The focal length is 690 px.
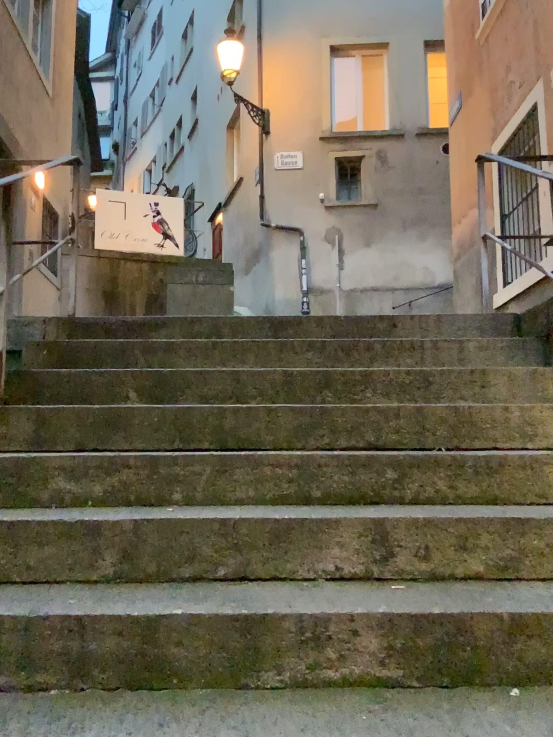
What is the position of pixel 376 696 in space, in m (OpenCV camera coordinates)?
(0.20, 0.67, 1.41)

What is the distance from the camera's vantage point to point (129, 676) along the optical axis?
148 centimetres

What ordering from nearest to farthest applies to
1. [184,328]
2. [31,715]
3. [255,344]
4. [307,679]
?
1. [31,715]
2. [307,679]
3. [255,344]
4. [184,328]

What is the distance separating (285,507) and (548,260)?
2251mm

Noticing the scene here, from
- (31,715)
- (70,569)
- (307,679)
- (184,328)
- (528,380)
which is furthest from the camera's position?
(184,328)

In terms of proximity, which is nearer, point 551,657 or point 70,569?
point 551,657

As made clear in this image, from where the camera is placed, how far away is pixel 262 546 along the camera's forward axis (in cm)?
183

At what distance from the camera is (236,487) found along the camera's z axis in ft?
6.90

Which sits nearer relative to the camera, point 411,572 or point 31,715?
point 31,715

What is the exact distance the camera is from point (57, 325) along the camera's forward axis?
3619 mm

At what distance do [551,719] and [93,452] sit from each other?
158 cm

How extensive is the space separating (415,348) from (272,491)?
137 centimetres

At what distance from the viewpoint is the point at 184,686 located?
146cm

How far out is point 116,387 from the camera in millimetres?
2847

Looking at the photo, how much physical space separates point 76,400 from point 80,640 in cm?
138

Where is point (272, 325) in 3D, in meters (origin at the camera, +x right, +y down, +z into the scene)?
(-0.02, -0.23, 3.66)

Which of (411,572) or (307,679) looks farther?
(411,572)

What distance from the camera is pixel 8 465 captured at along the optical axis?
221 centimetres

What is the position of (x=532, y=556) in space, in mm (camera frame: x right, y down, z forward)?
(667, 490, 1806)

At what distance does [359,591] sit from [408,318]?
196 cm

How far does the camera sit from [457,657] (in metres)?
1.49

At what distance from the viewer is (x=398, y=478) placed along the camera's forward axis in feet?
7.03

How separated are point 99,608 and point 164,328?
2186mm
